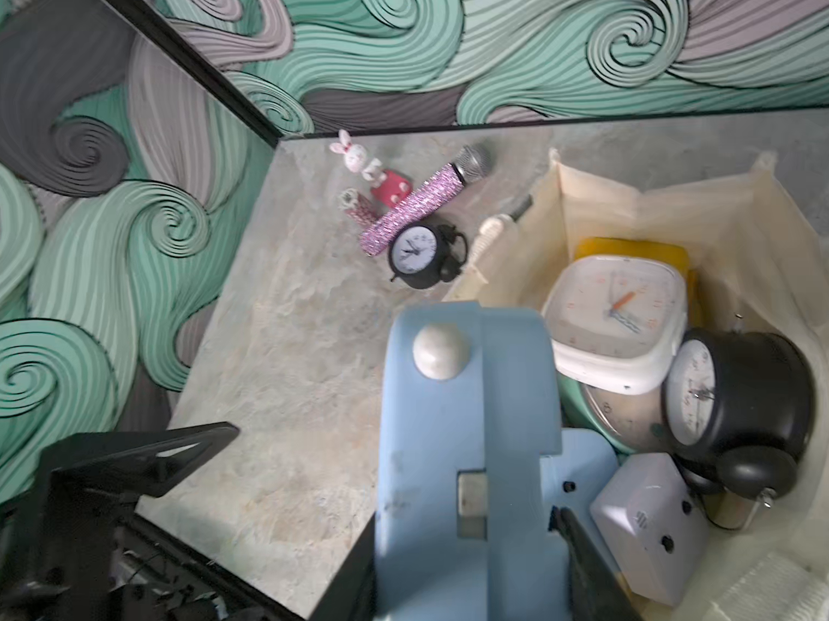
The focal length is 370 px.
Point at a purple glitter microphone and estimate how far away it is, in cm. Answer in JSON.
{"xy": [469, 167], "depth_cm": 55.2}
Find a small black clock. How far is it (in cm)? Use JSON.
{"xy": [421, 258], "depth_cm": 53.3}
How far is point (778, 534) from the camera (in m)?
0.180
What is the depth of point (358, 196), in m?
0.571
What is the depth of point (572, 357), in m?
0.263
